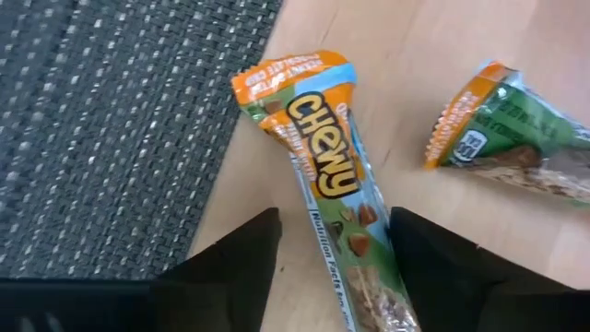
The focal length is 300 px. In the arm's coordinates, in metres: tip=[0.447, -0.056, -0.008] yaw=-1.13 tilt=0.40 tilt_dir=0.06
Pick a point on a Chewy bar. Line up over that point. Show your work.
Chewy bar: pixel (318, 166)
Going straight down, the gripper lands at: (325, 220)
Offset right in the image ≈ -0.008 m
Offset up in the image ≈ 0.018 m
Image right, in the arm's axes = (cos(yaw), sin(yaw)) = (cos(-1.13), sin(-1.13)) = (0.427, -0.904)
Image up, in the arm's axes = (-sin(yaw), cos(yaw)) = (0.904, 0.427)
Move = offset right × image right + offset up × image up = -0.008 × (0.427, -0.904) + 0.018 × (0.904, 0.427) = (0.013, 0.015) m
Goal = tip + move = (0.447, -0.056) + (0.013, 0.015) = (0.460, -0.041) m
Distance to move = √(0.013² + 0.015²) = 0.01985 m
Already lined up (within 0.02 m)? 0.01985 < 0.02, so yes
